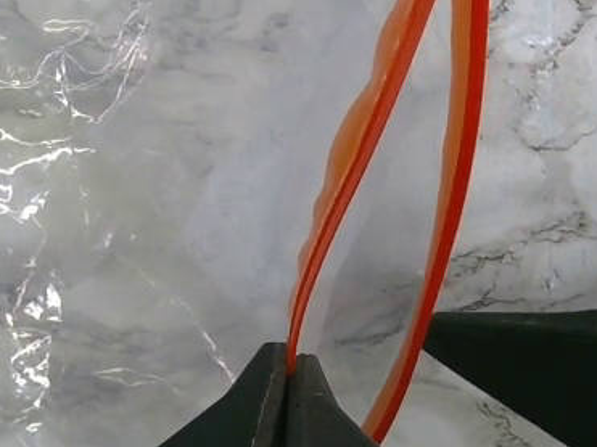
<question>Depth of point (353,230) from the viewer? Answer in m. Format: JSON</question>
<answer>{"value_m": 0.272}</answer>
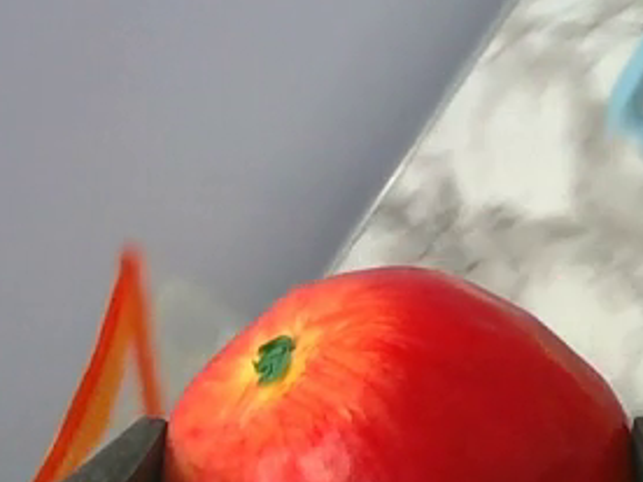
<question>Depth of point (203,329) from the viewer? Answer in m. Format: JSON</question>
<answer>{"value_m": 0.623}</answer>
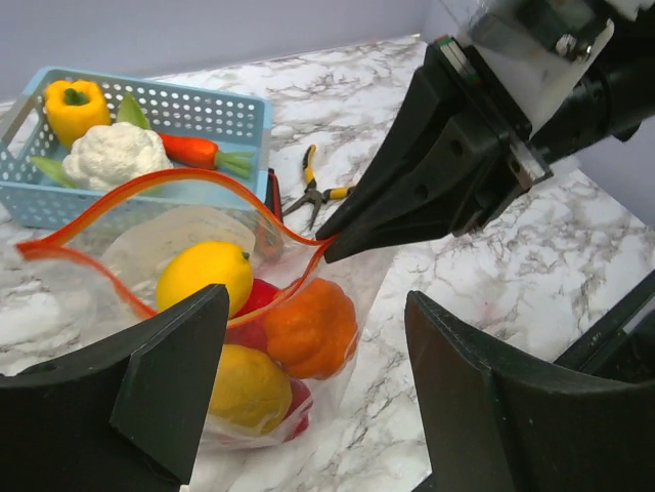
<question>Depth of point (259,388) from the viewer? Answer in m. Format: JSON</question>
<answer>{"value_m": 0.287}</answer>
